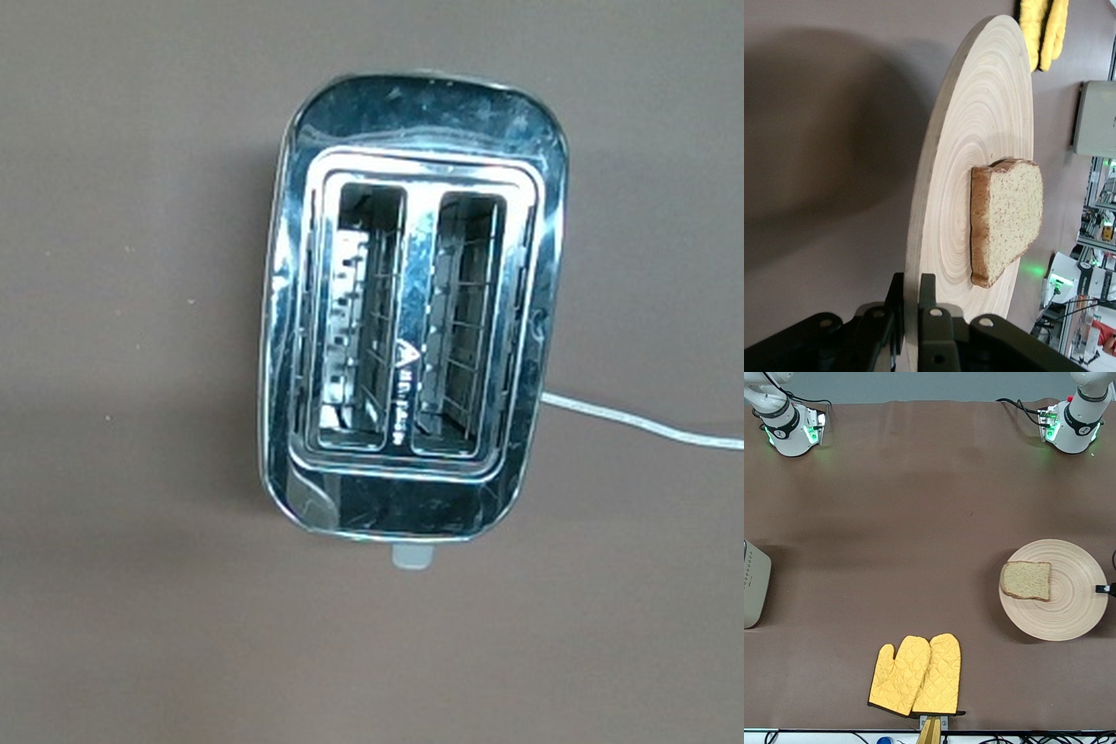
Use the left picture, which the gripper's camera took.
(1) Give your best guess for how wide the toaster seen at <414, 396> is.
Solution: about 6.1 in
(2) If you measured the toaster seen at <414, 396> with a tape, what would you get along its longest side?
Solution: about 9.7 in
